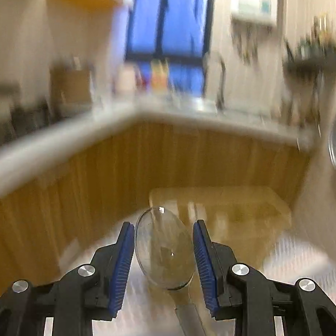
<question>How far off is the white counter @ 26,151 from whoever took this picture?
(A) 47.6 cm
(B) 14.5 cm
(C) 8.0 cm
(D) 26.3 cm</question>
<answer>A</answer>
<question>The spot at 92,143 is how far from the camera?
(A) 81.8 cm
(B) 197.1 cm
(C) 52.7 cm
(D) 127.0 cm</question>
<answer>A</answer>
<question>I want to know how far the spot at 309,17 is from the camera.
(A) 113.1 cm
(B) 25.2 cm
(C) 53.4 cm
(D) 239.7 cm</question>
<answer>A</answer>
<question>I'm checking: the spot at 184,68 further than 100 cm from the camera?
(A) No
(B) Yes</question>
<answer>B</answer>
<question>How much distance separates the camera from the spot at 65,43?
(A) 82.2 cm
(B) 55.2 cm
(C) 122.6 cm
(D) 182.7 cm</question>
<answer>C</answer>
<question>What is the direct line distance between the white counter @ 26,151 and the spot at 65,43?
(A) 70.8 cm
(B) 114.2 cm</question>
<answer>B</answer>
